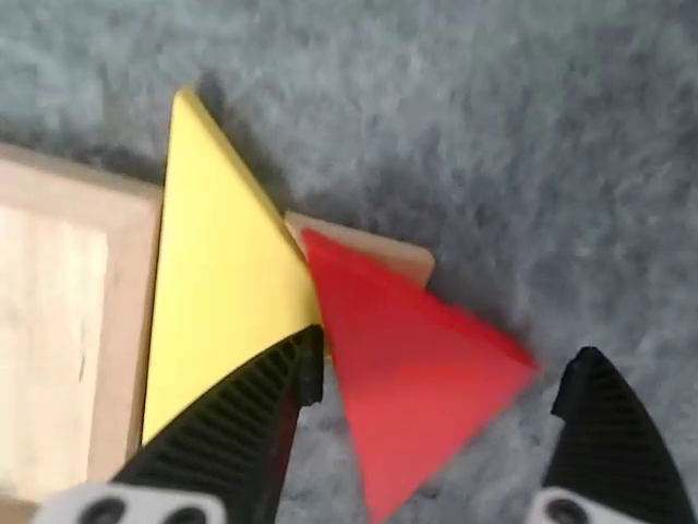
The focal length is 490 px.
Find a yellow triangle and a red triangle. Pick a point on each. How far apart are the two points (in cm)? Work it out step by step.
Yellow triangle: pixel (218, 285), depth: about 11.7 cm
Red triangle: pixel (405, 371), depth: about 11.5 cm
Gap in the image plane: about 4.9 cm
Depth gap = 11.7 - 11.5 = 0.2 cm
Total distance = sqrt(gap in the image plane^2 + depth gap^2) = sqrt(4.9^2 + 0.2^2) = 4.9 cm
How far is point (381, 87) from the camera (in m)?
0.10
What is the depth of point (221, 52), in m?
0.10
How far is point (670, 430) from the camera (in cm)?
13.8
